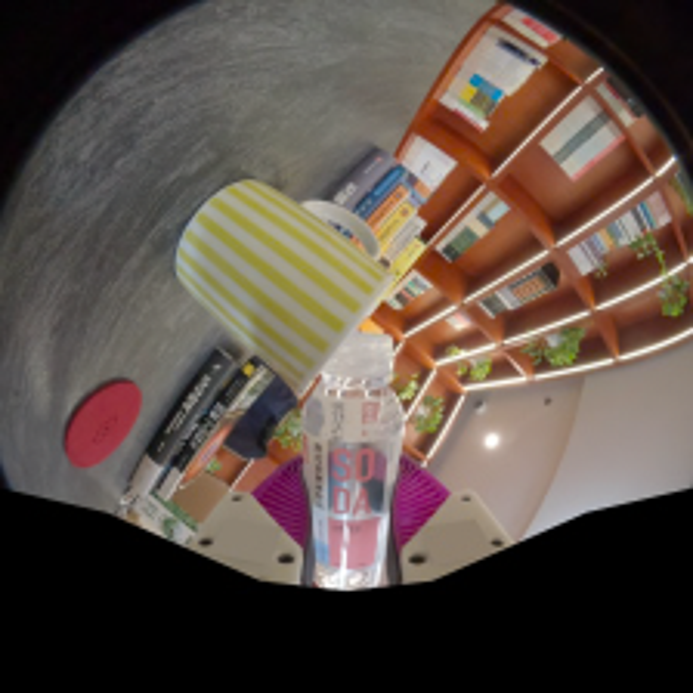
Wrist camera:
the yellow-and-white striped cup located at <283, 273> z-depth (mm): 104
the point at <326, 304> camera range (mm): 104
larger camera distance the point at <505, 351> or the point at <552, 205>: point at <505, 351>
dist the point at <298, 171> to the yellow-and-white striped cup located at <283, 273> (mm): 102
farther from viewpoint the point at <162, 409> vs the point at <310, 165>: point at <162, 409>
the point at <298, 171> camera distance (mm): 154
